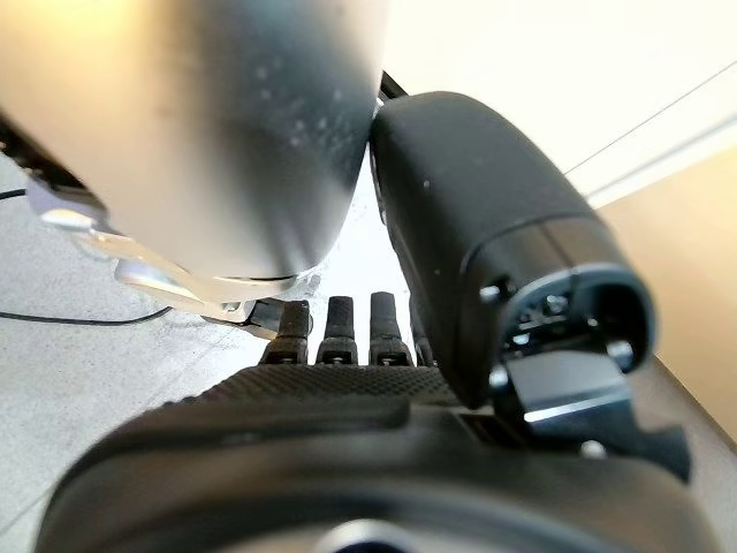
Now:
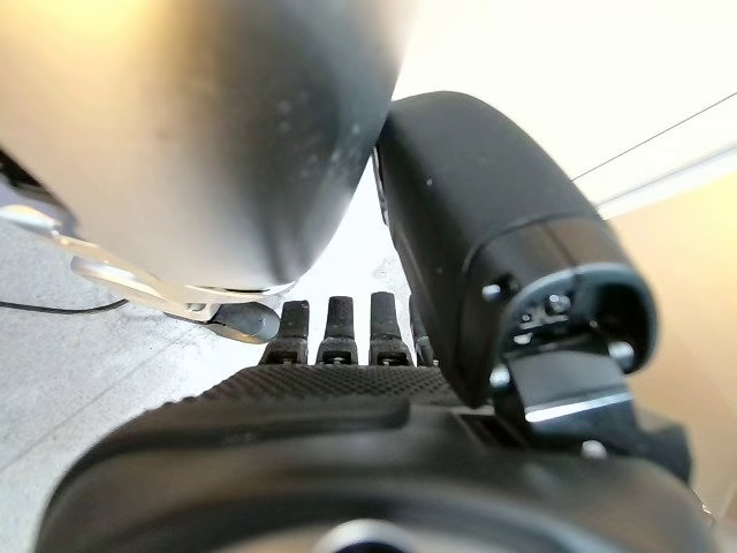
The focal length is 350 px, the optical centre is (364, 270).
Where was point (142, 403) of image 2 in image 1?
hidden
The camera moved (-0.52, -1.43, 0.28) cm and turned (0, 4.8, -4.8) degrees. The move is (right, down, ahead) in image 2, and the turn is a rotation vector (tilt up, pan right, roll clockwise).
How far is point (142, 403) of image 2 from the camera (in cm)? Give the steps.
In image 1: hidden, so can't triangulate
Depth by eye ≈ 60.5 cm
